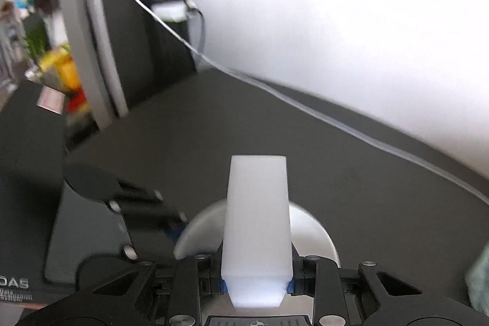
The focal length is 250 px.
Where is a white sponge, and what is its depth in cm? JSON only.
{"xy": [257, 213], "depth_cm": 11.4}
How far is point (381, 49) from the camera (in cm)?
29.4
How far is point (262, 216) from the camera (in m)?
0.113
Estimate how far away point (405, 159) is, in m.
0.302
